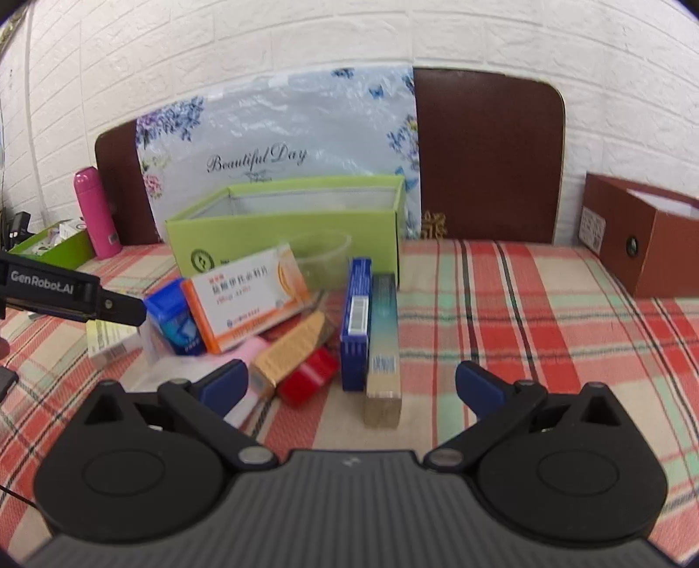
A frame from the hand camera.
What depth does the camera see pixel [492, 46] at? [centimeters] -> 32.5 cm.
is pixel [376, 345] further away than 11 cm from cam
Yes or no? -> Yes.
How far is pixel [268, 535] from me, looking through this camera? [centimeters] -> 3.6 cm.
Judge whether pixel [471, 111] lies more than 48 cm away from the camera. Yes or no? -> No.
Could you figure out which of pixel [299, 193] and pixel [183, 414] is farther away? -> Pixel [299, 193].
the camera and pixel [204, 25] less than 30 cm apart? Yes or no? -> No.
